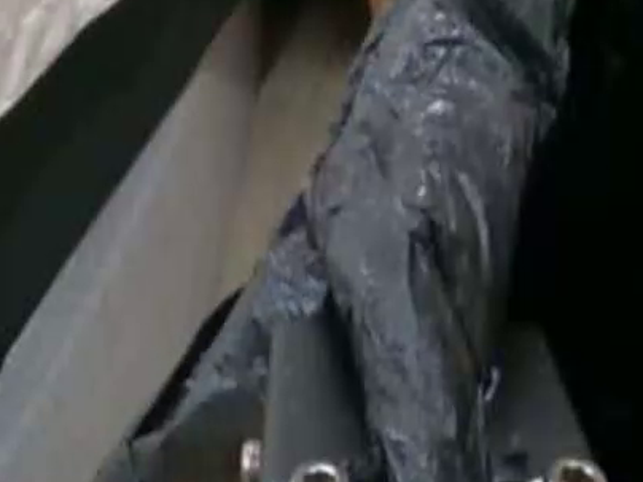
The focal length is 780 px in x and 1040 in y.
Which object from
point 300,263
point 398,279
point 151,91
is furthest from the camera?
point 151,91

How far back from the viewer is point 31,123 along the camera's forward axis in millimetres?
575

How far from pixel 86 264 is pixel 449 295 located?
576 mm

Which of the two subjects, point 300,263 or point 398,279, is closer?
point 398,279

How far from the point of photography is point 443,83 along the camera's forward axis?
0.119 meters

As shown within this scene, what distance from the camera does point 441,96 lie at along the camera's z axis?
117mm

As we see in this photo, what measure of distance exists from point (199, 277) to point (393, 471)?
0.737 metres

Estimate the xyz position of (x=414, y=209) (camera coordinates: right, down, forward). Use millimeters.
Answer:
(13, -3, 107)

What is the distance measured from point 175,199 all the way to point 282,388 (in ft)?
2.256

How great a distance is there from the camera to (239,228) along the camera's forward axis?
967mm

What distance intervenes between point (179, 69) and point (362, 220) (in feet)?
2.341

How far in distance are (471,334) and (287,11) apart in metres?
1.310

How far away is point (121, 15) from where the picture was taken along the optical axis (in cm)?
68.9

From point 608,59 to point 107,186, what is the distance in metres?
0.573

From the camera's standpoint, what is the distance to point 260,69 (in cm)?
125.3

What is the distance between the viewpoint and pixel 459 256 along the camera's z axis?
10.6 centimetres

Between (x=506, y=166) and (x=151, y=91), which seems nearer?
(x=506, y=166)

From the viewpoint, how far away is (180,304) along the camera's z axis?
0.774 m

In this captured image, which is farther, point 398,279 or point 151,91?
point 151,91

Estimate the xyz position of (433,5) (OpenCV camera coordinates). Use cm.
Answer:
(1.8, -2.8, 12.7)

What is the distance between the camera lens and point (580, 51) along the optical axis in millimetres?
155

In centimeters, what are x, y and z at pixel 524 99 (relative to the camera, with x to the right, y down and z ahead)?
(3.2, -1.6, 12.2)

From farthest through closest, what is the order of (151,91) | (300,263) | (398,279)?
(151,91) > (300,263) > (398,279)
